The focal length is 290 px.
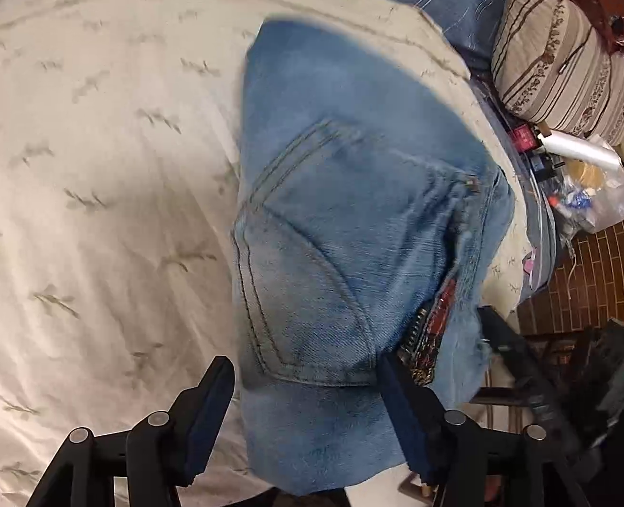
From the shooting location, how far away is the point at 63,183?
10.7 cm

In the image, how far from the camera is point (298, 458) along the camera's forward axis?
0.112 metres

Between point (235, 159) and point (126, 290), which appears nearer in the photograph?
point (126, 290)

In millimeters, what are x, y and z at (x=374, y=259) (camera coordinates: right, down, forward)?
(27, 2, 128)

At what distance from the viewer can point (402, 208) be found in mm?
139

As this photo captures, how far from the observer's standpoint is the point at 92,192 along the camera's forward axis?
4.52 inches

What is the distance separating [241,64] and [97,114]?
0.103 meters

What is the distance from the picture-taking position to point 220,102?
0.525 feet

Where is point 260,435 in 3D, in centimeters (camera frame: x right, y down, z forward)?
(-2.4, 8.4, 11.7)

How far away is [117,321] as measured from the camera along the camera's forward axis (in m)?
0.112

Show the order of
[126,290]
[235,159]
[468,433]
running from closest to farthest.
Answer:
[468,433] → [126,290] → [235,159]

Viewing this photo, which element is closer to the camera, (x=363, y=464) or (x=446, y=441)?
(x=446, y=441)

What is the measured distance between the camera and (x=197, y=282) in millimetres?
134

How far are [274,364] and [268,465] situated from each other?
5.4cm

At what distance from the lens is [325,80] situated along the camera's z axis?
15.7cm

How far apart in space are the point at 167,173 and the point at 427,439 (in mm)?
159

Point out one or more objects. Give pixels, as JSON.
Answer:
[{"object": "folded jeans", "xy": [349, 226]}]

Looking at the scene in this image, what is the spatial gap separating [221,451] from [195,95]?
0.203 m
